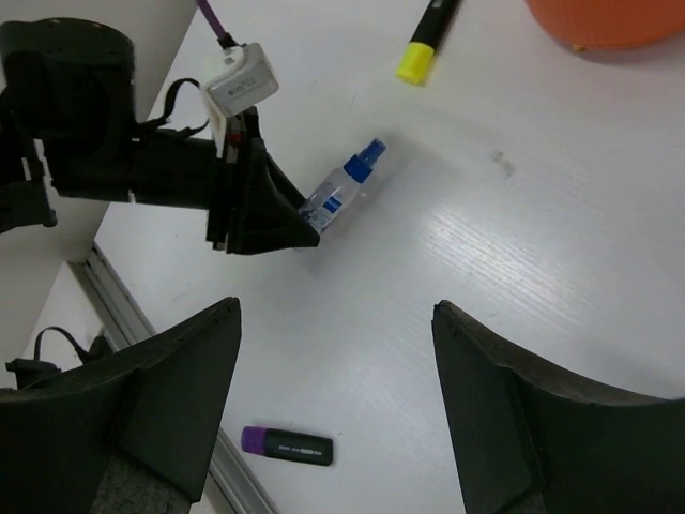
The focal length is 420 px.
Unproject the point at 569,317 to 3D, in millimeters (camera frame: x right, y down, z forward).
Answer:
(153, 45, 293)

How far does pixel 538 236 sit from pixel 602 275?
0.05m

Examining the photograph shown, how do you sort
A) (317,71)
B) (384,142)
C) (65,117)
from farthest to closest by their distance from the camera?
(317,71) → (384,142) → (65,117)

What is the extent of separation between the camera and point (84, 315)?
0.67 metres

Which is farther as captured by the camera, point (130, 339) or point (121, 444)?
point (130, 339)

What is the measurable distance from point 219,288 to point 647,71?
1.493ft

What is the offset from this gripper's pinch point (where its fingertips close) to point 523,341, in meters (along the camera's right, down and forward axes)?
(0.132, 0.045, 0.159)

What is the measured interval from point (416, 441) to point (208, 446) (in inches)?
10.29

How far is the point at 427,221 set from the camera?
0.36 meters

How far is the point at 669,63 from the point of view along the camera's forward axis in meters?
0.28

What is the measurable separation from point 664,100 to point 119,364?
1.144 ft

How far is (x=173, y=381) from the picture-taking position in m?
0.10

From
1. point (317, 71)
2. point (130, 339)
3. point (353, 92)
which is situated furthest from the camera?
point (130, 339)

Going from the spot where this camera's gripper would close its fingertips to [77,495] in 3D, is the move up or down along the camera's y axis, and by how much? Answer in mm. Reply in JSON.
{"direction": "down", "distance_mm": 20}

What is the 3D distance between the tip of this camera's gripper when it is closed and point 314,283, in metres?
0.28

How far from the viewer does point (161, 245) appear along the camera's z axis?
58.8 centimetres

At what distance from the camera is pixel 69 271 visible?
723 mm

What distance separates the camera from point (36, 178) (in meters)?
0.27

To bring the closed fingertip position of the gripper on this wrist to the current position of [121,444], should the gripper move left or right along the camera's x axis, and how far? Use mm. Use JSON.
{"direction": "left", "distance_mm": 35}

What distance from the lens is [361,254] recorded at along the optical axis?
398mm

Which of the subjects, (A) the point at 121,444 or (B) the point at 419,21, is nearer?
(A) the point at 121,444

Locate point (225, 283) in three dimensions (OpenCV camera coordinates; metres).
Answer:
(-0.151, 0.035, 0.500)

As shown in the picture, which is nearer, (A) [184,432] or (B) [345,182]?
(A) [184,432]

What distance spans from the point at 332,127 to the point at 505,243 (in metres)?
0.22

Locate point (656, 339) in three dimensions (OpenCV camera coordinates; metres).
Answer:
(0.194, 0.055, 0.264)

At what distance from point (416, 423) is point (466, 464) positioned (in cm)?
25.2

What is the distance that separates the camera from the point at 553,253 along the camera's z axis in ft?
1.00
